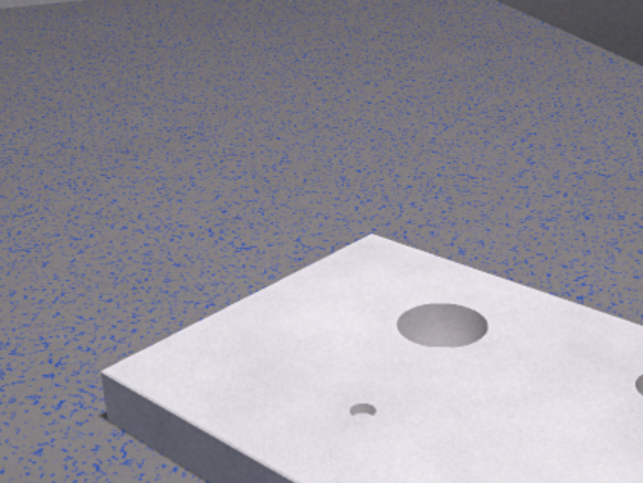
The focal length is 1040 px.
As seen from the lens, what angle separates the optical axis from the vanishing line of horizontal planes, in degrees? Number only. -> 25
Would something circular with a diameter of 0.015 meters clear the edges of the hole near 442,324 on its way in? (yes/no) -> Yes.
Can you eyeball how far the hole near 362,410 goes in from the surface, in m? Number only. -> 0.003
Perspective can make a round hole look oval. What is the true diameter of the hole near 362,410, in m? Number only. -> 0.007
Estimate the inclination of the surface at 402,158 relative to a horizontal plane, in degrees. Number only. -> 0
